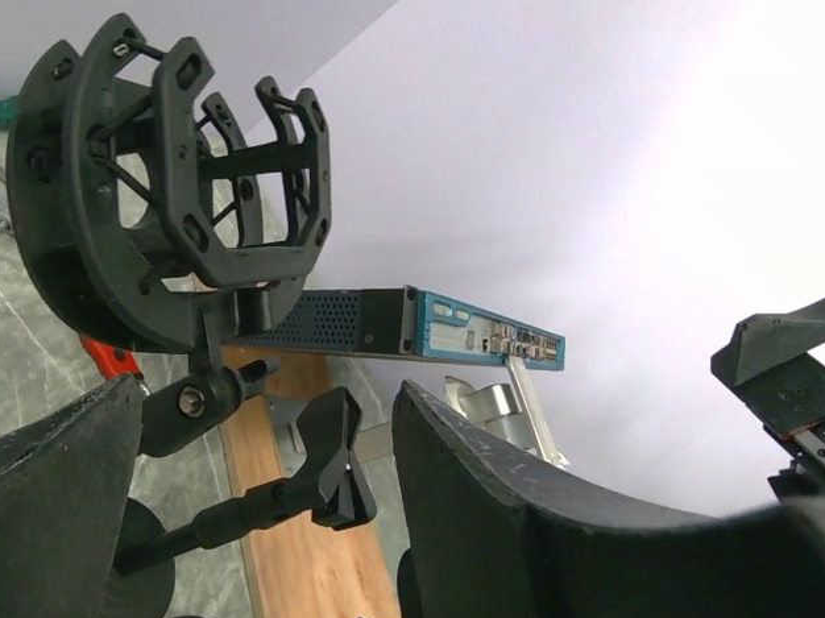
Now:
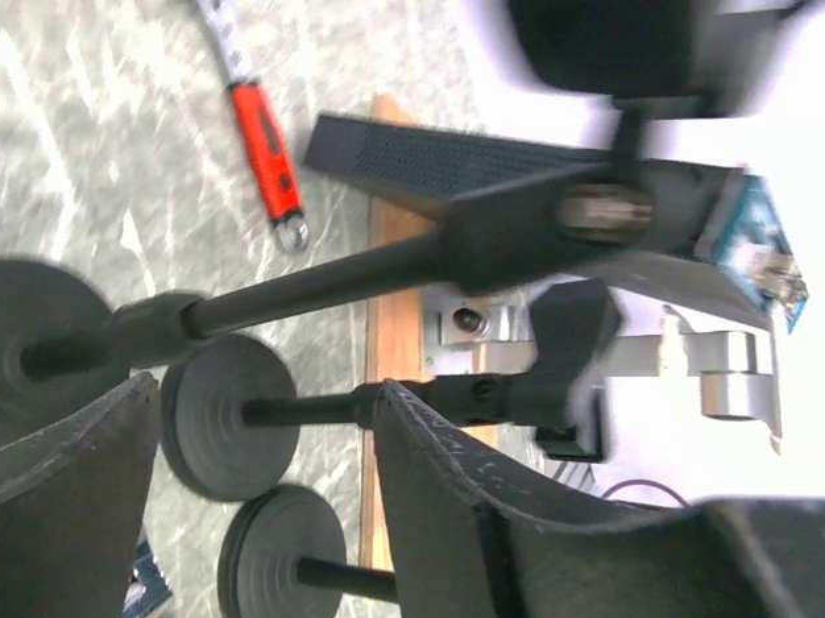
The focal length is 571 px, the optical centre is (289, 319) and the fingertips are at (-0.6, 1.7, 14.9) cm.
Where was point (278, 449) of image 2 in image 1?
[158, 589]
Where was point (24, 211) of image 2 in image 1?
out of view
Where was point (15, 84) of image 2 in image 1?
out of view
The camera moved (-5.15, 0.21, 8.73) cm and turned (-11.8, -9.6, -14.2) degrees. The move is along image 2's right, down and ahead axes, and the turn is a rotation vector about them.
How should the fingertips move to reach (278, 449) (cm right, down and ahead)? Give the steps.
In image 1: (158, 589)
Lens distortion: small
Without the rotation = (158, 589) rotated by (11.8, 9.6, 14.2) degrees = (218, 427)
Parallax in x = 218 - 278 = -60 px
Pixels from centre = 218 - 289 = -71 px
Depth = (focal length · move right - pixels from centre · move ahead) / parallax = (571 · (-5.15) - (-71) · 8.73) / (-60) = (-2940.65 - (-619.83)) / (-60) = -2320.82 / (-60) = 38.7 cm
Right of the camera = (x - centre x) · depth / focal length = (278 - 289) · 38.7 / 571 = -0.7 cm
Down from the camera = (y - centre y) · depth / focal length = (449 - 319) · 38.7 / 571 = 8.8 cm
Offset = (right, down, depth) - fingertips = (-0.7, 8.8, 38.7) - (-0.6, 1.7, 14.9) = (-0.1, 7.1, 23.8) cm
Would closing now pinch that exact spot? no
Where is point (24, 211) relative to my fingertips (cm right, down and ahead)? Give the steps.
In image 1: out of view, so can't triangulate
Depth by eye ≈ 29.7 cm
Right of the camera = (x - centre x) · depth / focal length = (24 - 289) · 29.7 / 571 = -13.8 cm
Down from the camera = (y - centre y) · depth / focal length = (211 - 319) · 29.7 / 571 = -5.6 cm
Offset = (right, down, depth) - fingertips = (-13.8, -5.6, 29.7) - (-0.6, 1.7, 14.9) = (-13.2, -7.3, 14.8) cm
Would closing now pinch that exact spot? no
